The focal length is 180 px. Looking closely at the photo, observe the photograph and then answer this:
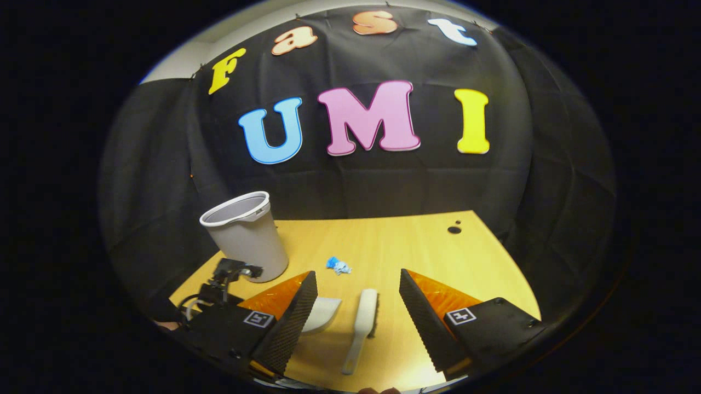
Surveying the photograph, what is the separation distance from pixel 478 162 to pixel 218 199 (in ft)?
4.209

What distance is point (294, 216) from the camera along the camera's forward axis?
0.777m

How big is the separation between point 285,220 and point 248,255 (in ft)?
1.464

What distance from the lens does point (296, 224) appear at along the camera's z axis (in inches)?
29.44

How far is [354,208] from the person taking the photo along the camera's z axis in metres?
0.711

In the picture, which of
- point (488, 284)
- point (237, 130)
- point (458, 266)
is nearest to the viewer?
point (488, 284)

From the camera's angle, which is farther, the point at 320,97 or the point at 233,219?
the point at 320,97

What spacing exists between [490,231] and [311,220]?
35.66 inches

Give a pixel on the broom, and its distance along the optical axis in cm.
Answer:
[364,323], 23.5 cm

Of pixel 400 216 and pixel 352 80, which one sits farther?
pixel 400 216

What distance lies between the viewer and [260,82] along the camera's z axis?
1.635 ft

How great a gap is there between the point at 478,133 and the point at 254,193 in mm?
816

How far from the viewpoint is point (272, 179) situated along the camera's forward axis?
70.6 cm

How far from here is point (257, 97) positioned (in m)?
0.533

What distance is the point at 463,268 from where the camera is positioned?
0.371m

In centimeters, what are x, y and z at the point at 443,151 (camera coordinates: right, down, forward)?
(33.2, -20.6, 54.7)

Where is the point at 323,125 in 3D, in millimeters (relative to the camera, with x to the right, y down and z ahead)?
(-104, -315, 574)

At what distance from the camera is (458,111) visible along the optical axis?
0.462 meters
